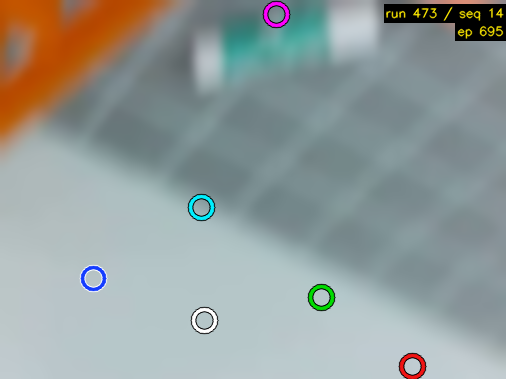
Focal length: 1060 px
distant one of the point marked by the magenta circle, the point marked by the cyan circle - the point marked by the cyan circle
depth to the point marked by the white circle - 53.9 cm
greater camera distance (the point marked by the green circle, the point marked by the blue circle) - the point marked by the green circle
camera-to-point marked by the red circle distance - 63.6 cm
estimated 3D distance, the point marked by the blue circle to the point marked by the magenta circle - 15.2 cm
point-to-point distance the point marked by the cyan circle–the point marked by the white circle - 6.9 cm
